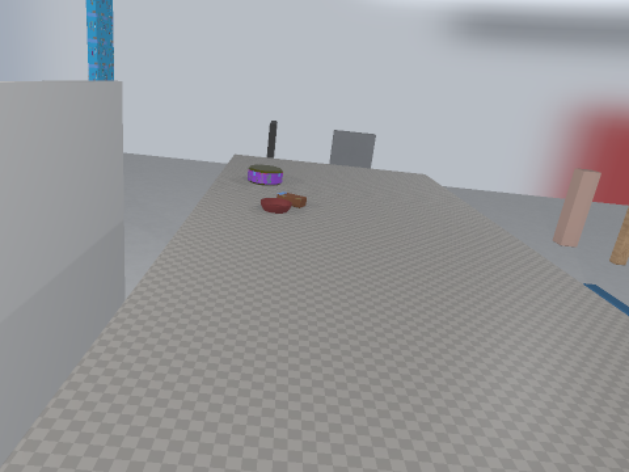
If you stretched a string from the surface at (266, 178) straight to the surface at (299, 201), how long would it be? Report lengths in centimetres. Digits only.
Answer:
18
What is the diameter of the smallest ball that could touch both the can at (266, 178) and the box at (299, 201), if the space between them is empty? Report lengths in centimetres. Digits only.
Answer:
13
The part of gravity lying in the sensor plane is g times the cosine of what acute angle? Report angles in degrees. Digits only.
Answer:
18
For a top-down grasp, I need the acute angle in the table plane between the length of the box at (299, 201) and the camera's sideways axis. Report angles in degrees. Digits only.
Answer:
27
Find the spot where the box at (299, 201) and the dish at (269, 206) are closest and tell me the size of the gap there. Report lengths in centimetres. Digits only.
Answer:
2
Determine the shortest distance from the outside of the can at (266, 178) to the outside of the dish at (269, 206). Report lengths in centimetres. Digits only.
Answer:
17
